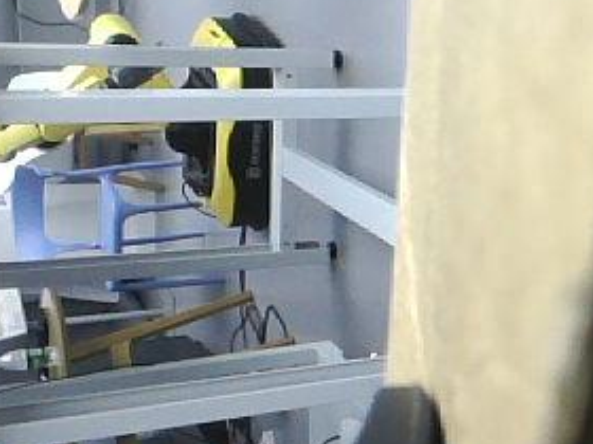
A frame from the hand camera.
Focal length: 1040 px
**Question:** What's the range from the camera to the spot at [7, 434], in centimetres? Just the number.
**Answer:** 207.9

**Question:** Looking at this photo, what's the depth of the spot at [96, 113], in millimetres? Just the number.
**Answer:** 1927

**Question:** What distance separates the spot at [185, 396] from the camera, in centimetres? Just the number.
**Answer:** 221.4

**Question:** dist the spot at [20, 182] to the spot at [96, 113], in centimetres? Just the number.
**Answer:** 287.1

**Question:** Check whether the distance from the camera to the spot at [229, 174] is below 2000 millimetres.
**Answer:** no

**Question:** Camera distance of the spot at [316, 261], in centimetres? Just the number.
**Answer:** 353.3

